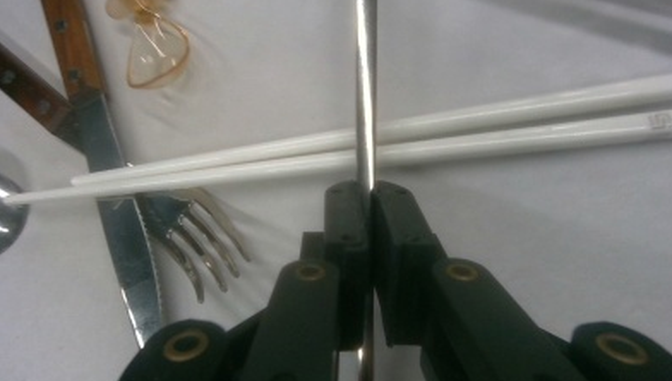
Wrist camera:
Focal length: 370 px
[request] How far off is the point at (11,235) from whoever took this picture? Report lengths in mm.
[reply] Around 146 mm.
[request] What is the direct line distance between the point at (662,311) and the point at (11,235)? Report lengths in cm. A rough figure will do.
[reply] Approximately 22 cm.
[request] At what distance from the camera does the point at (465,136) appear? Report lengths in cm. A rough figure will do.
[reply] The camera is 12 cm from the point at (465,136).
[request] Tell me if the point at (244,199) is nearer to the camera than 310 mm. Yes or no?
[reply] Yes.
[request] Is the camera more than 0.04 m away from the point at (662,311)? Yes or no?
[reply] Yes.
